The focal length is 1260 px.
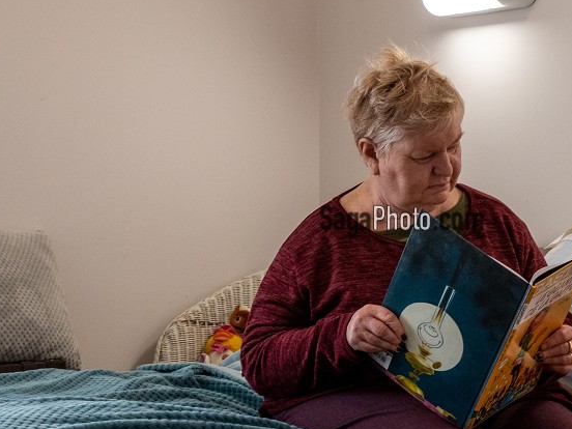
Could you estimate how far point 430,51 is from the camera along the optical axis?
3.65 metres

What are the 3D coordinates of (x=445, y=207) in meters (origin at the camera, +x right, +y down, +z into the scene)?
(0.27, -0.01, 2.12)

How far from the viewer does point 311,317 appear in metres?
2.10

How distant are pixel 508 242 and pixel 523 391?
288mm

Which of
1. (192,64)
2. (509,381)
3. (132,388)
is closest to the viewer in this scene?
(509,381)

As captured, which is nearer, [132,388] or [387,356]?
[387,356]

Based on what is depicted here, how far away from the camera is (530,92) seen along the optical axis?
3326mm

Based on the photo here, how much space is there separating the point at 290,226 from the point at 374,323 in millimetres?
2286

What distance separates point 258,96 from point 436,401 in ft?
7.55

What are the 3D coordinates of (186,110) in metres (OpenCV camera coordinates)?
(-0.30, -0.31, 3.86)

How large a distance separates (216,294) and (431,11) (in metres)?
1.07

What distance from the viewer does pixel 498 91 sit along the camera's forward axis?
11.2ft

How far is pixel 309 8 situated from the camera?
415cm

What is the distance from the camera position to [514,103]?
3.37m

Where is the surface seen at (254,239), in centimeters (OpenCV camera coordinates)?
(-10, 8, 401)

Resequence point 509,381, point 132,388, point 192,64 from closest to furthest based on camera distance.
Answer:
point 509,381, point 132,388, point 192,64

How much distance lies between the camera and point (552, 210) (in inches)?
128

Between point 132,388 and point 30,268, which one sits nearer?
point 132,388

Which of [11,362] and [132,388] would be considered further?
[11,362]

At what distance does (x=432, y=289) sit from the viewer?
1.78m

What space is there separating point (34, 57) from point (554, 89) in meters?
1.43

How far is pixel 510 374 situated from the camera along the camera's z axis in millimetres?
1841

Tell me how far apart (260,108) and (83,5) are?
2.18 feet
